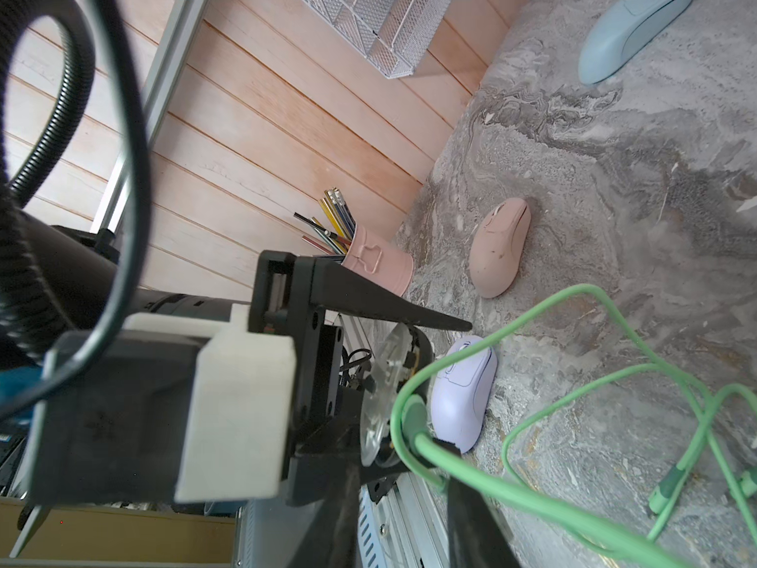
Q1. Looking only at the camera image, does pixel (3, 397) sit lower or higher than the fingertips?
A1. higher

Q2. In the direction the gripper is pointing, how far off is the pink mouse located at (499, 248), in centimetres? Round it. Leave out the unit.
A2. 27

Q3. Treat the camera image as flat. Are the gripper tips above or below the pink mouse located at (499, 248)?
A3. below

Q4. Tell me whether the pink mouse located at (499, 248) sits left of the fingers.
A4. nope

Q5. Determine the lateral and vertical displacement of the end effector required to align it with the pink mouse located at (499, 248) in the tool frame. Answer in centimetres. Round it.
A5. right: 10, down: 3

